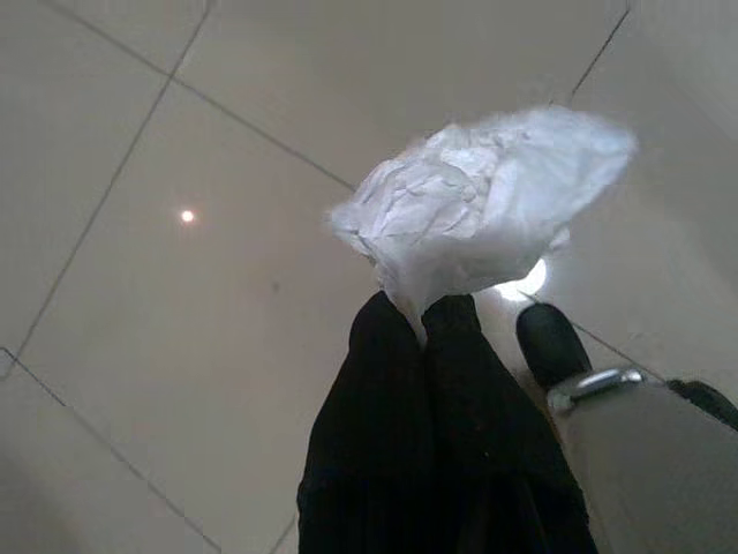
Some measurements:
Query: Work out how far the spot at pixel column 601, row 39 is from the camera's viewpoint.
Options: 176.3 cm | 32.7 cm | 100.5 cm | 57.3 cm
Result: 57.3 cm
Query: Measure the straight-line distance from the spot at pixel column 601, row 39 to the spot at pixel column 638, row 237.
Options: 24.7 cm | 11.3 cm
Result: 24.7 cm
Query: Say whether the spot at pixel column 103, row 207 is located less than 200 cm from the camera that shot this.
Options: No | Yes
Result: Yes
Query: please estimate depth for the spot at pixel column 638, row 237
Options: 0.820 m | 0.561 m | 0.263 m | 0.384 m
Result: 0.561 m
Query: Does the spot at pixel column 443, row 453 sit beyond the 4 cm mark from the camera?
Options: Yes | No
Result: Yes
